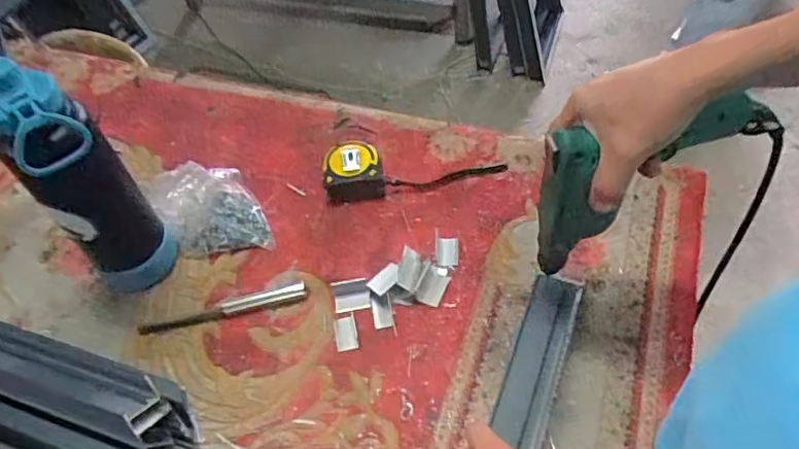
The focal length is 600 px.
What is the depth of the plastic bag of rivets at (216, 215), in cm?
73.3
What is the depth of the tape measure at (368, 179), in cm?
77.9
